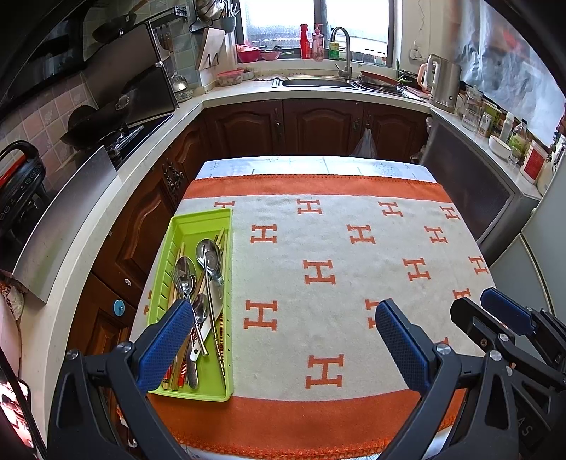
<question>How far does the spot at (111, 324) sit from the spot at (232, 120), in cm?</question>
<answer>90.5 centimeters.</answer>
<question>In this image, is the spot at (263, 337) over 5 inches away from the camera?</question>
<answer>Yes.</answer>
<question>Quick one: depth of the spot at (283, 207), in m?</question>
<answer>0.432 meters.</answer>
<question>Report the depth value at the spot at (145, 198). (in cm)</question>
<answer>49.4 centimeters.</answer>
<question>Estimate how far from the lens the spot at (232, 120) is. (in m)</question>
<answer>0.861 meters.</answer>
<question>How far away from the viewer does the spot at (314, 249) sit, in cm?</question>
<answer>36.4 centimeters.</answer>
